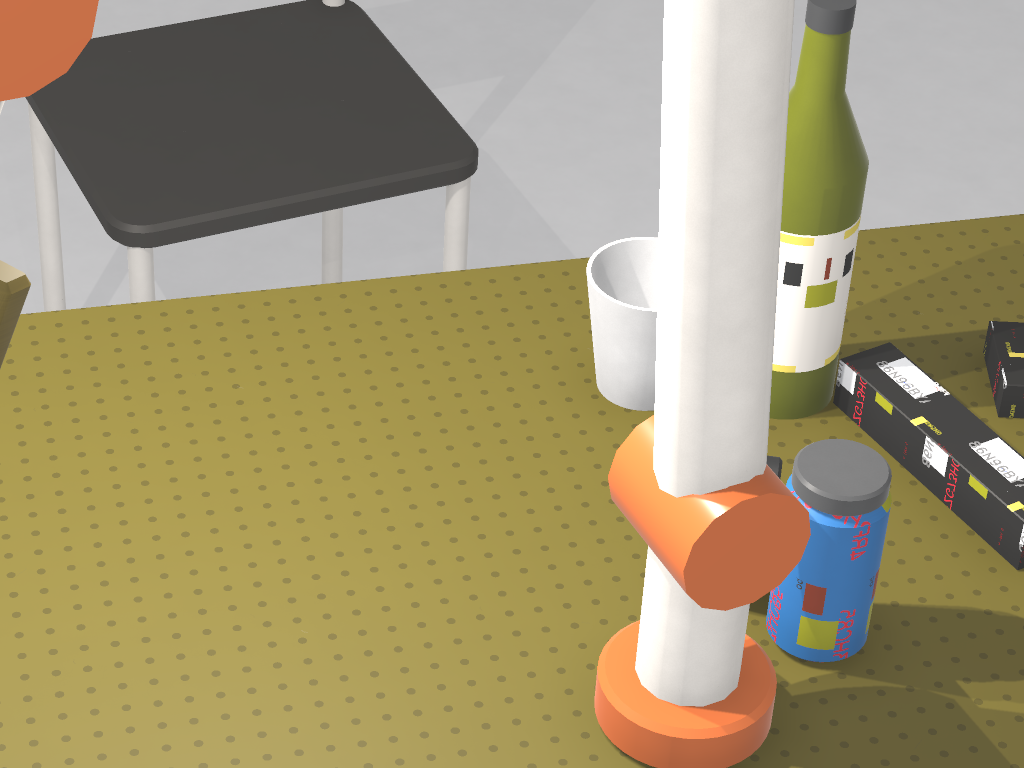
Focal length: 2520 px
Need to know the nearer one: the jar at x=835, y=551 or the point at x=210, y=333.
The jar at x=835, y=551 is closer to the camera.
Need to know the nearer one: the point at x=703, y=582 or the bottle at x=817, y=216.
The point at x=703, y=582 is closer to the camera.
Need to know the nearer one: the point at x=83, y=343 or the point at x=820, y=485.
The point at x=820, y=485 is closer to the camera.
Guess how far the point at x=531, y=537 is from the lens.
It's 1.60 m away.
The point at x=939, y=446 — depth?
1.63 m.
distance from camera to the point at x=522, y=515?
1.61 m from the camera.
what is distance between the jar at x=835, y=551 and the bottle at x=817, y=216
Looks like 0.25 m.
